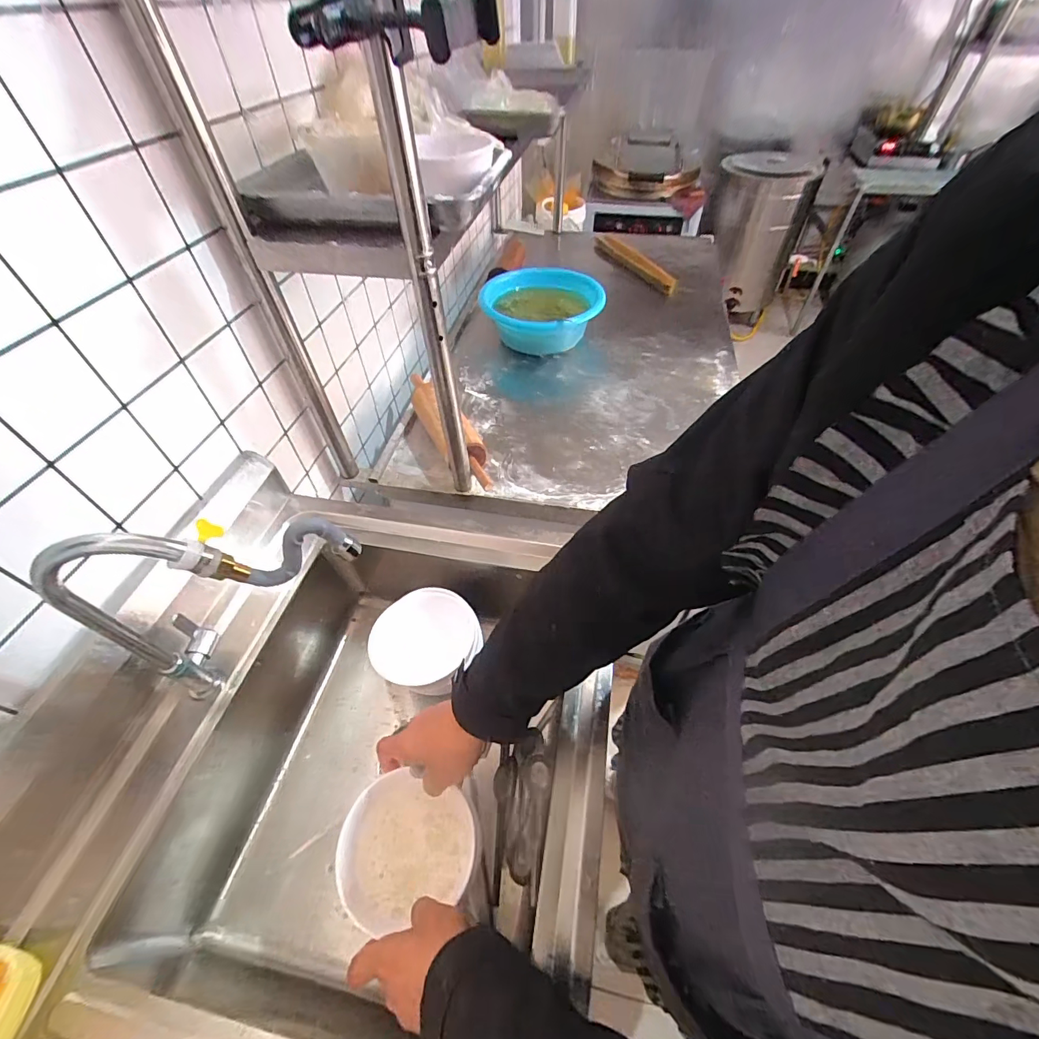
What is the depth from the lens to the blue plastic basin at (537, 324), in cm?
126.9
